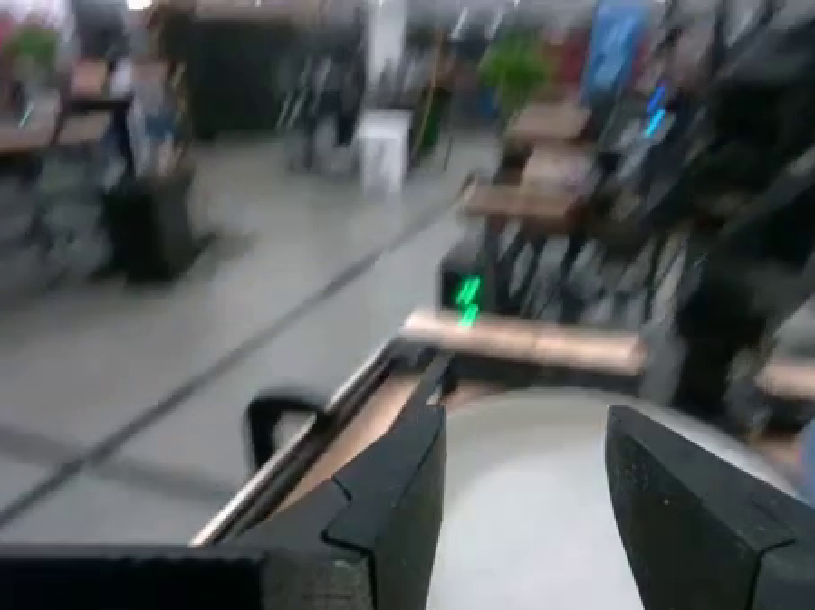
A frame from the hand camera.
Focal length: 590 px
In image space, the end effector points at the white plate at x=531, y=527 after moving down.
The white plate at x=531, y=527 lies ahead of the gripper tips, along the gripper axis, by 0.132 m.
